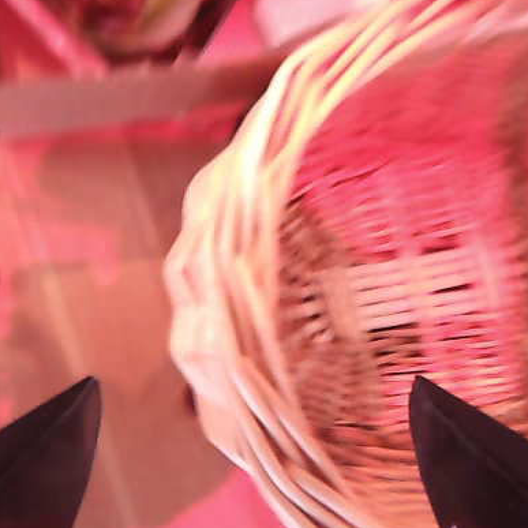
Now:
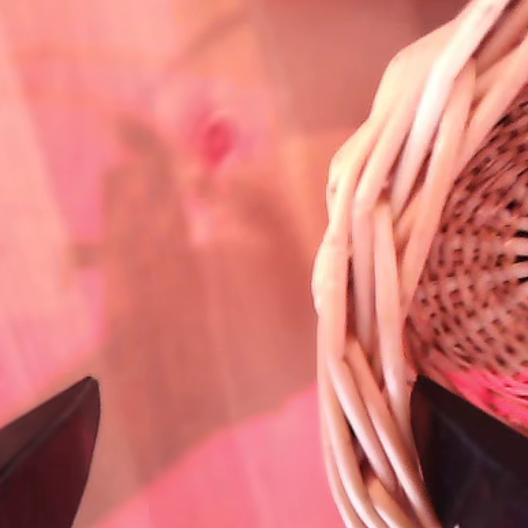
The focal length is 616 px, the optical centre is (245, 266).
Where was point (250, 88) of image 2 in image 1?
[11, 238]
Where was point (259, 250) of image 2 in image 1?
[26, 372]
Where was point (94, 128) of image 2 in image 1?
out of view
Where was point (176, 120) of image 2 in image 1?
out of view
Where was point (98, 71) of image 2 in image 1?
out of view
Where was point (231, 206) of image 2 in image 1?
out of view
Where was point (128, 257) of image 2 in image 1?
out of view
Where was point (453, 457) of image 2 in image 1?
on the gripper
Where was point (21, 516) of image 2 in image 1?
on the gripper
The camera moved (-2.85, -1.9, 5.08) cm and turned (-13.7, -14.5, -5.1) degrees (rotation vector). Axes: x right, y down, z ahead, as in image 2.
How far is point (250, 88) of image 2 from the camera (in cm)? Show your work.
Same point in image 1: (11, 238)
Lens distortion: small
Corrected for the turn = (11, 238) rotated by (13.7, 14.5, 5.1) degrees = (181, 78)
Shift in x = 181 - 250 = -69 px
Pixels from centre = 181 - 245 = -64 px
Depth = (focal length * move right - pixels from centre * move ahead) / shift = (616 * (-2.85) - (-64) * 5.08) / (-69) = (-1755.6 - (-325.12)) / (-69) = -1430.48 / (-69) = 20.7 cm
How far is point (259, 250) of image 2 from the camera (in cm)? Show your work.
Same point in image 1: (26, 372)
Lens distortion: small
Corrected for the turn = (26, 372) rotated by (13.7, 14.5, 5.1) degrees = (190, 209)
Shift in x = 190 - 259 = -69 px
Pixels from centre = 190 - 245 = -55 px
Depth = (focal length * move right - pixels from centre * move ahead) / shift = (616 * (-2.85) - (-55) * 5.08) / (-69) = (-1755.6 - (-279.4)) / (-69) = -1476.2 / (-69) = 21.4 cm
